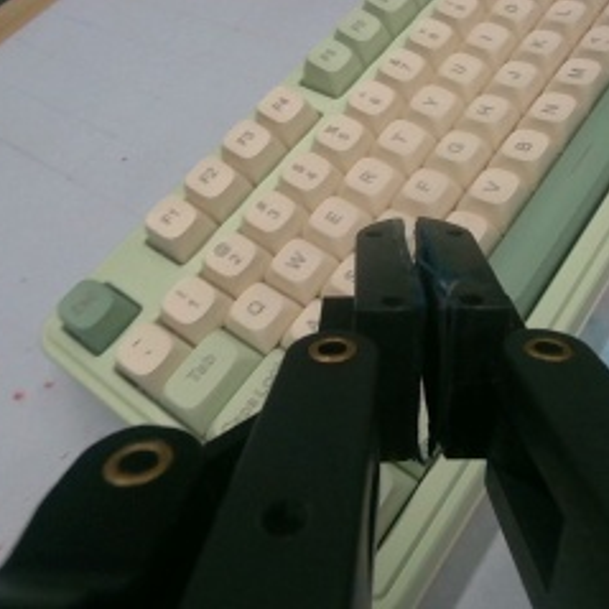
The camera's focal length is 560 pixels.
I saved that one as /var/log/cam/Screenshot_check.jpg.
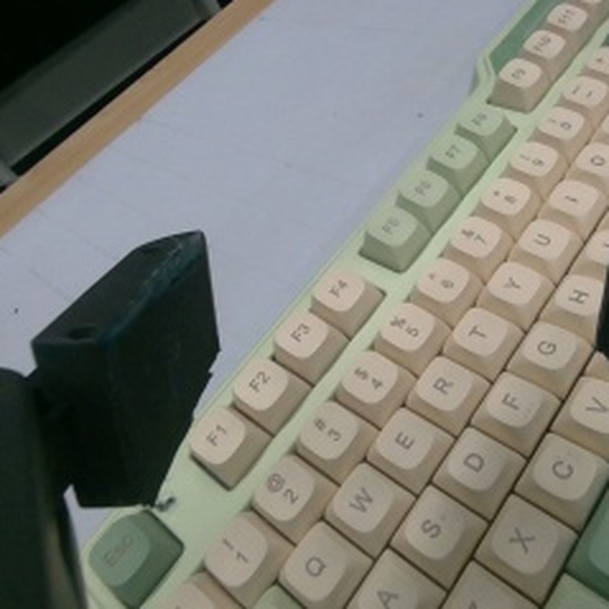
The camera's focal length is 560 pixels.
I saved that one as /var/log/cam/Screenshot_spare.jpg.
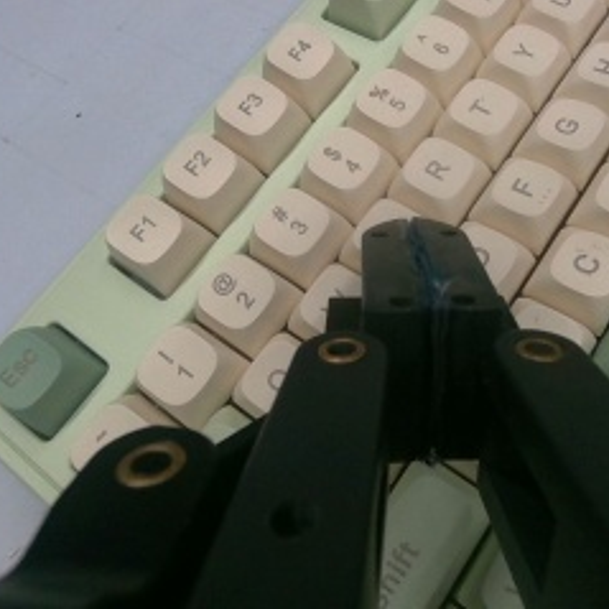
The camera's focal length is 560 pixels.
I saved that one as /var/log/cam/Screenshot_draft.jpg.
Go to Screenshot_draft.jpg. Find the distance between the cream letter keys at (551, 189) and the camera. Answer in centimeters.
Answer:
11.6 cm
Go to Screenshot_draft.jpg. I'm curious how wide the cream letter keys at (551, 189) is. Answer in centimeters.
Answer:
1.6 cm
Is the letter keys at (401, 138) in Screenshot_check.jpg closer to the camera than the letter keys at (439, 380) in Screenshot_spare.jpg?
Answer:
no
